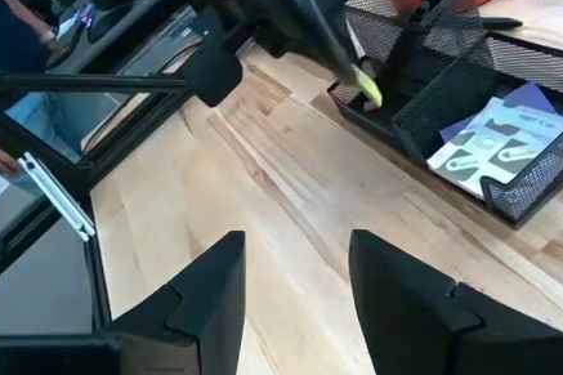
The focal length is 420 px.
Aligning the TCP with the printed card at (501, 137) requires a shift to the right.
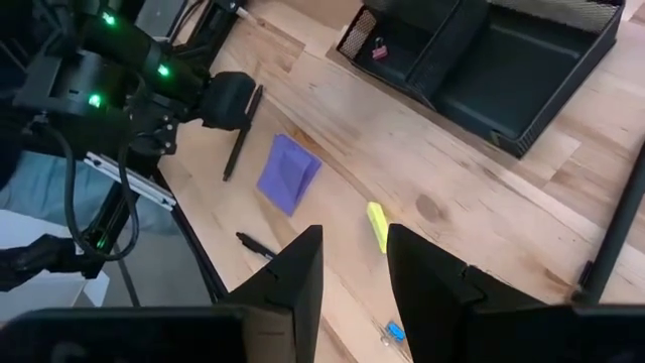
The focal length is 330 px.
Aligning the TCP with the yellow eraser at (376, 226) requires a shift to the right.
